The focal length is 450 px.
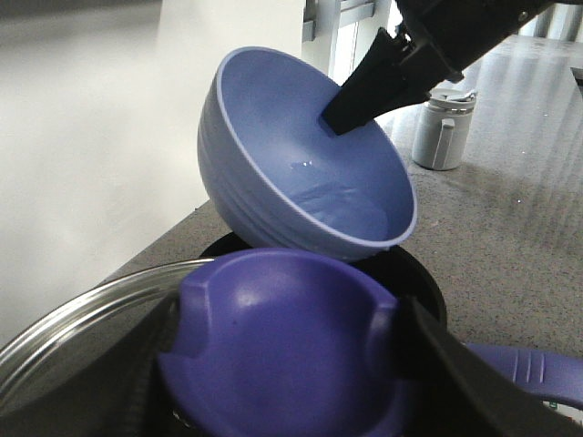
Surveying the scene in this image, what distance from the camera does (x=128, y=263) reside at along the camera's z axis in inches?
20.67

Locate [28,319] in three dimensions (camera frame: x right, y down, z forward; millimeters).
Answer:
(-245, 110, 421)

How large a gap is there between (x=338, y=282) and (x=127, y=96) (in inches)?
15.81

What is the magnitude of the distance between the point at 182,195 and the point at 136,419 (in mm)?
527

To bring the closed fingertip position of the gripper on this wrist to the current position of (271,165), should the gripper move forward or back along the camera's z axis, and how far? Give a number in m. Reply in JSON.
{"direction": "forward", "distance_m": 0.196}

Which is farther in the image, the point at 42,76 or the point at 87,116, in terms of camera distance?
the point at 87,116

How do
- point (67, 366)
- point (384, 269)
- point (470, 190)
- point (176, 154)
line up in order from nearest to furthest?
point (67, 366), point (384, 269), point (176, 154), point (470, 190)

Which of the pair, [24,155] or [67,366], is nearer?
[67,366]

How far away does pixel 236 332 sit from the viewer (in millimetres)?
113

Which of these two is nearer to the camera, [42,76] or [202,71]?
[42,76]

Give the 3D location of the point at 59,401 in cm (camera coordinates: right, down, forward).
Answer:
(-3.5, 3.0, 6.8)

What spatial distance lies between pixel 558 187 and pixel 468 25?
62.1cm

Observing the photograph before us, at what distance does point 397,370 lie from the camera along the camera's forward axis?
108 millimetres

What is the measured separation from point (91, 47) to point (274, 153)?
21.5 centimetres

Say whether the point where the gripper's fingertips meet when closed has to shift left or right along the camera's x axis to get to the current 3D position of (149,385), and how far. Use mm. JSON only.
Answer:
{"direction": "left", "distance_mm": 27}

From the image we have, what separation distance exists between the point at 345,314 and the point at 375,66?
224 millimetres

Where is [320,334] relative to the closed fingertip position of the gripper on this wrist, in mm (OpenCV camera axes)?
(8, 2, 1)

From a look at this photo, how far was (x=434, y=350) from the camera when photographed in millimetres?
97

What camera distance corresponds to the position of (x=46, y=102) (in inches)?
14.89

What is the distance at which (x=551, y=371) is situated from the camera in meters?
0.244

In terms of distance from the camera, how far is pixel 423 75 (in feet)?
0.956

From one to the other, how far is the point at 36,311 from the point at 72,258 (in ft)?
0.188

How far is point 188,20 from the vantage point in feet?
1.692

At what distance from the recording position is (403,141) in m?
0.905

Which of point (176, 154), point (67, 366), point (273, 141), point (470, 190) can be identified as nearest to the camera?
point (67, 366)

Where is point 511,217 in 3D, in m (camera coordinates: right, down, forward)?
(0.328, 0.025, 0.677)

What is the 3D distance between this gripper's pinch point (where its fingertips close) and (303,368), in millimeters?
11
